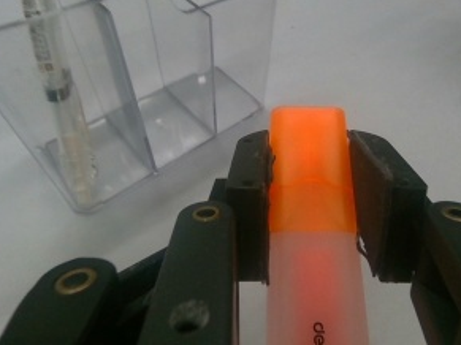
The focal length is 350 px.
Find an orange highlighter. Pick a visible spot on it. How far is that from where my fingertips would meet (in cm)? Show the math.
Where the fingertips would meet: pixel (303, 177), depth ≈ 11.4 cm
Orange highlighter: pixel (317, 315), depth ≈ 6.9 cm
Ahead = object depth − fingertip depth = 6.9 − 11.4 = -4.5 cm
Right of the fingertips ≈ -0.1 cm
Down from the fingertips ≈ 2.5 cm
Distance = √(ahead² + right² + down²) = √((-4.5)² + (-0.1)² + 2.5²) = 5.1 cm
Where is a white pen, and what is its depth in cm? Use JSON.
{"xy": [41, 29], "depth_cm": 10.2}
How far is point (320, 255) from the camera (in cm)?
7.5
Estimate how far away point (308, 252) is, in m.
0.076
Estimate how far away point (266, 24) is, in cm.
17.4
